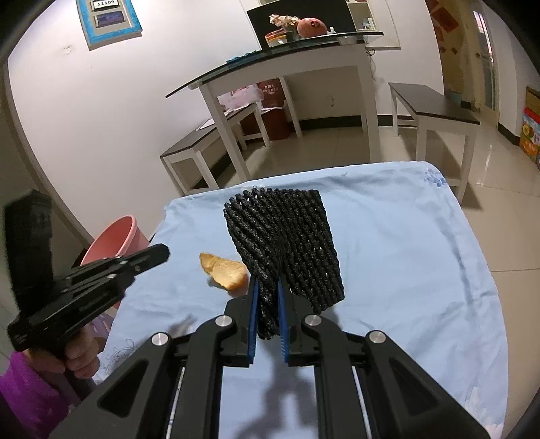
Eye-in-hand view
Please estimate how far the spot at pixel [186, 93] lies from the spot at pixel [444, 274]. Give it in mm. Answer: 1691
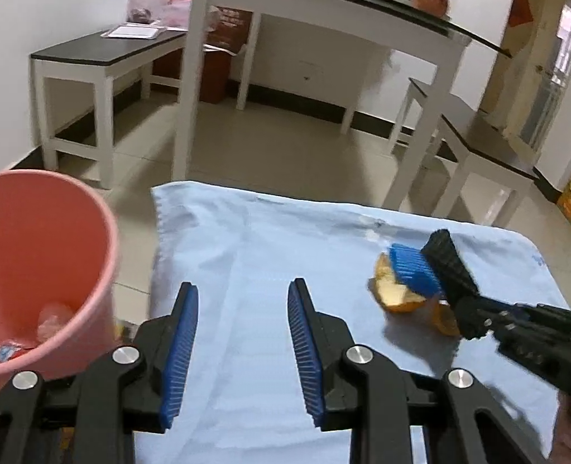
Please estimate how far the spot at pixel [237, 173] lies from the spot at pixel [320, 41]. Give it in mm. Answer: 971
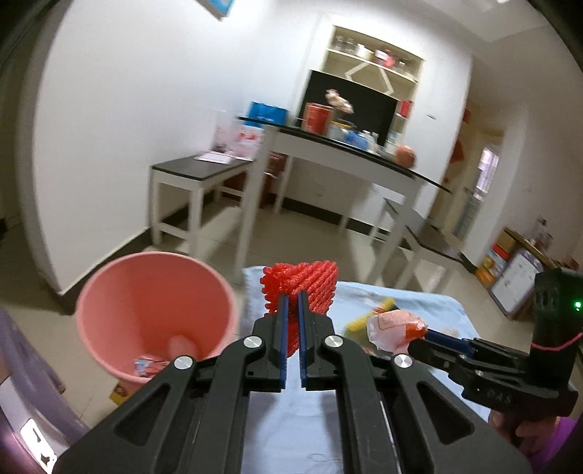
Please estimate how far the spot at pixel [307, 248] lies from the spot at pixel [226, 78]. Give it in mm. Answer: 1359
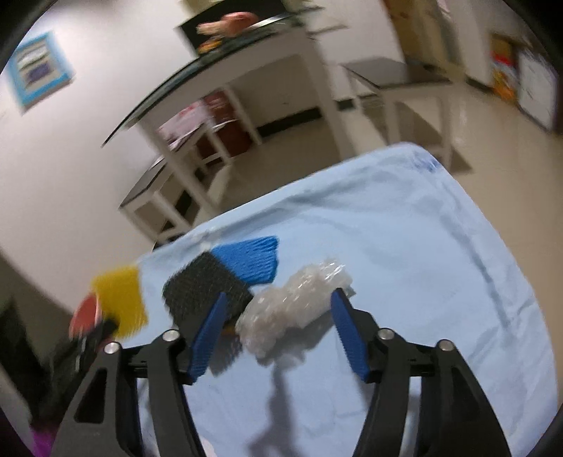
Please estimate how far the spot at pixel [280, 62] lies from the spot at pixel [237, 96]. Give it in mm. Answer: 455
